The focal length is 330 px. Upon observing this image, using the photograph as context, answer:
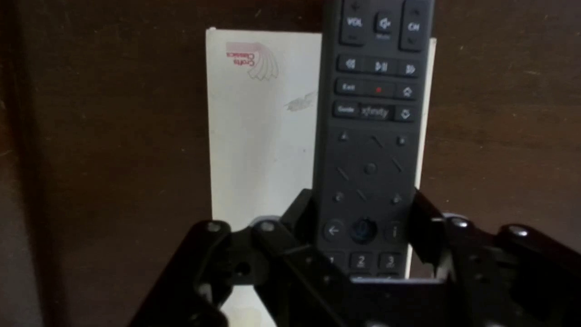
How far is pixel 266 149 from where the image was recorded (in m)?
0.20

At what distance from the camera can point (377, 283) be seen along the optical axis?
0.10 meters

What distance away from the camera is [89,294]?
0.21 m

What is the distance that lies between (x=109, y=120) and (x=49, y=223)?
0.246ft

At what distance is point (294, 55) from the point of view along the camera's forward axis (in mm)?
183

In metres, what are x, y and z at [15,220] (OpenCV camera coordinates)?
(-0.155, 0.031, 0.187)

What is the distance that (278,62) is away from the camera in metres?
0.18

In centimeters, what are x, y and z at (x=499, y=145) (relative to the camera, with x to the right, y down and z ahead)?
(12.9, -1.2, 20.7)

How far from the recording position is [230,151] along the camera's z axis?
19.4 cm

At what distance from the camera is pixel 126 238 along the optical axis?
205 mm

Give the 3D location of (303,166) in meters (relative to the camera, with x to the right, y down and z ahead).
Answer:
(0.007, 0.001, 0.197)

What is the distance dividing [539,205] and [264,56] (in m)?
0.20

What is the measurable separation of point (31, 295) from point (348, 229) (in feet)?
0.64

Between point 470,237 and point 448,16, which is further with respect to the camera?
point 448,16

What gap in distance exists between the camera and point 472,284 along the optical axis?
0.278 ft

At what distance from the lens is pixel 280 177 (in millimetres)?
199

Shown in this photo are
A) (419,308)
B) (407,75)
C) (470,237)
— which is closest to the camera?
(419,308)

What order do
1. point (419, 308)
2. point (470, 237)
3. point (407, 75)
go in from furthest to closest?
point (407, 75), point (470, 237), point (419, 308)

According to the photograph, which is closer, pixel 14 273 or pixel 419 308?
pixel 419 308

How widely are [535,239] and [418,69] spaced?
0.08 meters

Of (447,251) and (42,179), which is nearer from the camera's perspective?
(447,251)

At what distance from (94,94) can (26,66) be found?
36 mm

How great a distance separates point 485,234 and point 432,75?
0.10 metres
